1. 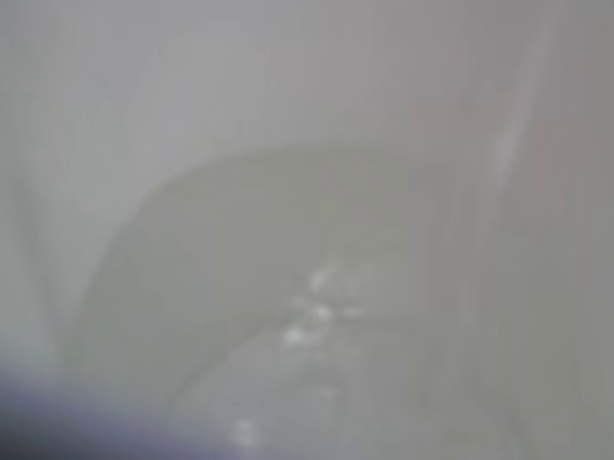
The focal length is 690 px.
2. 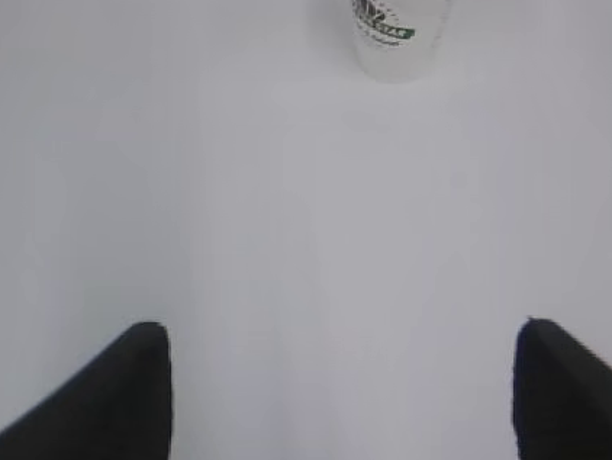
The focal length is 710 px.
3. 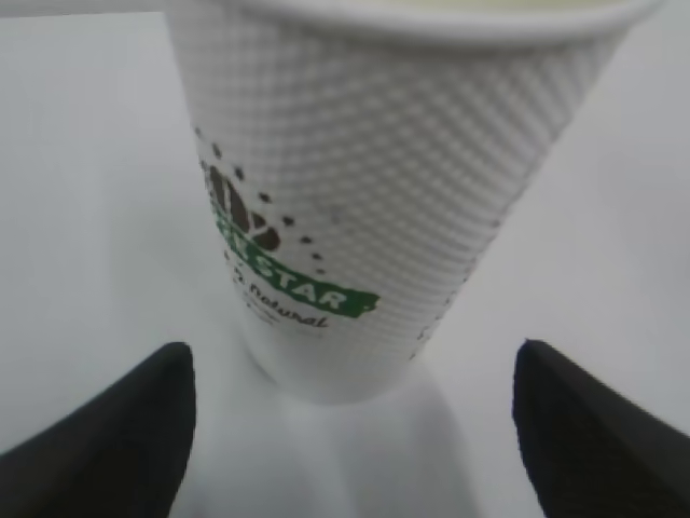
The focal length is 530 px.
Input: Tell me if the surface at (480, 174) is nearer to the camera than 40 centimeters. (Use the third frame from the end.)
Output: yes
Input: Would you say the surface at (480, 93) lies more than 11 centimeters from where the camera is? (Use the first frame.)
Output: yes
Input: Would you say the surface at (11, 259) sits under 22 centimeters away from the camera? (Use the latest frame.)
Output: yes
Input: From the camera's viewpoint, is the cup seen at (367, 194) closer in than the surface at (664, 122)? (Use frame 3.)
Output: yes
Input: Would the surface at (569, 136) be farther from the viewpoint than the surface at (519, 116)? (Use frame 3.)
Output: yes
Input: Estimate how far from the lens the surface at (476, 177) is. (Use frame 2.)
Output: I'd say 45.1 centimeters.
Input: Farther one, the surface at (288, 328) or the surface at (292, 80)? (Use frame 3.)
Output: My answer is the surface at (288, 328).
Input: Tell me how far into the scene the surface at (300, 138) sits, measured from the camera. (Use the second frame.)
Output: It's 47.4 centimeters away.
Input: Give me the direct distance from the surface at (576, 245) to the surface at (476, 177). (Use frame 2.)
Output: Approximately 7.3 centimeters.
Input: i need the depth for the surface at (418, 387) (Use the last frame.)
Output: Somewhere near 15.3 centimeters.
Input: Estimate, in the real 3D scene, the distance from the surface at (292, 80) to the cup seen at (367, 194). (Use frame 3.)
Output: I get 2.1 centimeters.
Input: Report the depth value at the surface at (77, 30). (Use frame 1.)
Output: It's roughly 28.6 centimeters from the lens.
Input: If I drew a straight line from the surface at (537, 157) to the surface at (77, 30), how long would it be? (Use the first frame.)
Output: Around 19.4 centimeters.
